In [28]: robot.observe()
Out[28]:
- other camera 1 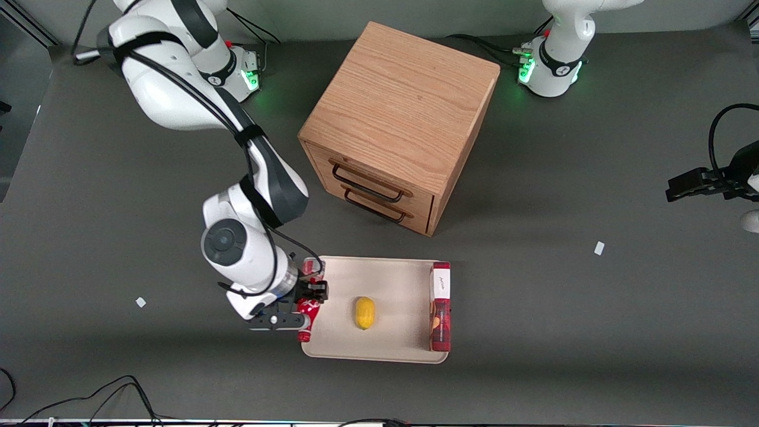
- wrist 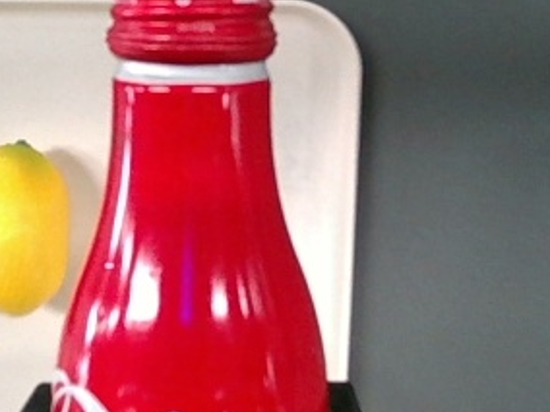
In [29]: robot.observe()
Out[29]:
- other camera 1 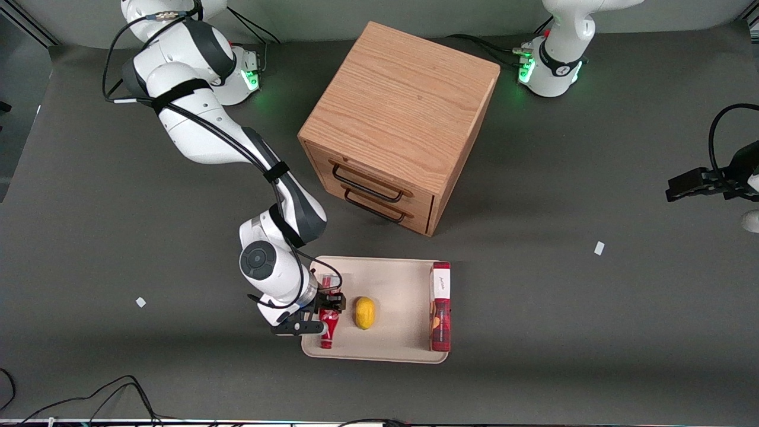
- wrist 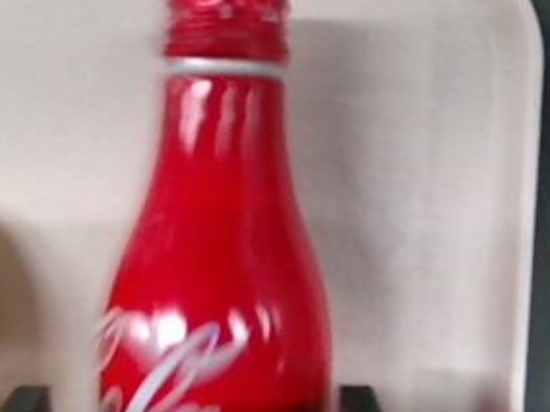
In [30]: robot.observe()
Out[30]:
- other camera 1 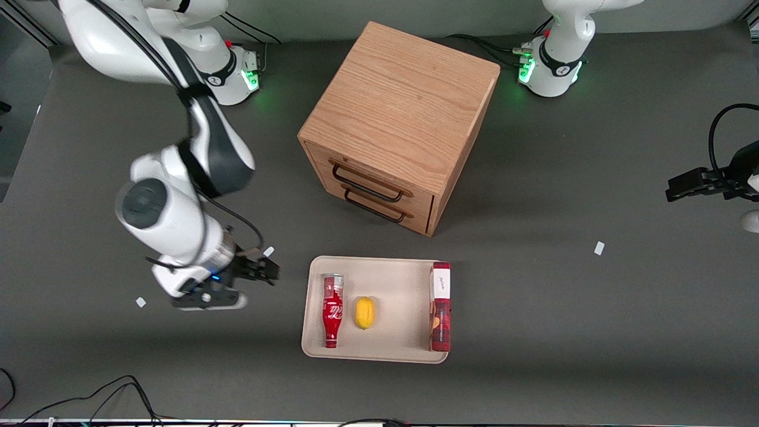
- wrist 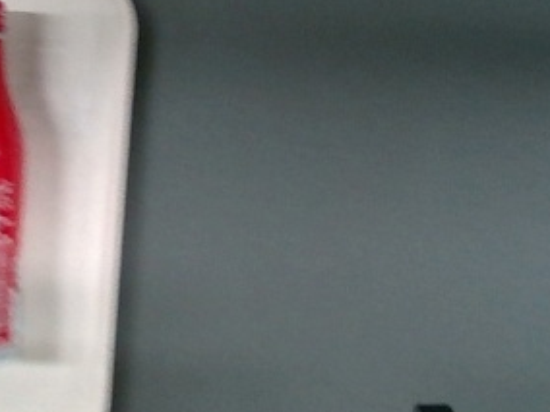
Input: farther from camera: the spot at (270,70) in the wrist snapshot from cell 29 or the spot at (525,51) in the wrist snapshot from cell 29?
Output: The spot at (525,51) in the wrist snapshot from cell 29.
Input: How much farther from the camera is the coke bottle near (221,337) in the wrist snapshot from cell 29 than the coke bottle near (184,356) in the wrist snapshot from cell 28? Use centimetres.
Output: 2.9 cm.
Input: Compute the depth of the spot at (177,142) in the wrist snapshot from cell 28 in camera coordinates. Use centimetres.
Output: Approx. 11.7 cm.
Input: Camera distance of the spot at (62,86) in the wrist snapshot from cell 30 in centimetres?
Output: Approx. 40.1 cm.
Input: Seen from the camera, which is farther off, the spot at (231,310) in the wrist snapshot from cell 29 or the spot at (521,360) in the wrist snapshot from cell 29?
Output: The spot at (521,360) in the wrist snapshot from cell 29.
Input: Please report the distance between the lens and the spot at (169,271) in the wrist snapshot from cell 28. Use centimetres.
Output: Approx. 11.8 cm.
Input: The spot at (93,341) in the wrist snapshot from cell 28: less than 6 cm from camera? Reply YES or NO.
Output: NO.
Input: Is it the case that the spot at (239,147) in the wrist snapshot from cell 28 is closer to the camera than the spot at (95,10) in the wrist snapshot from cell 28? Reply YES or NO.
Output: YES.
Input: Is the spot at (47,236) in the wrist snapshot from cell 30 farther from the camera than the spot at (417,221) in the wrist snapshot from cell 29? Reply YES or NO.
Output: YES.
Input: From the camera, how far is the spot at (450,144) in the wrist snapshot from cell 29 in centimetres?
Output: Approx. 19.7 cm.
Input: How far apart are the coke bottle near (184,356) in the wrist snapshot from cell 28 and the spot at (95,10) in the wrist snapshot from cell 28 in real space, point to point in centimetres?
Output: Approx. 28.9 cm.
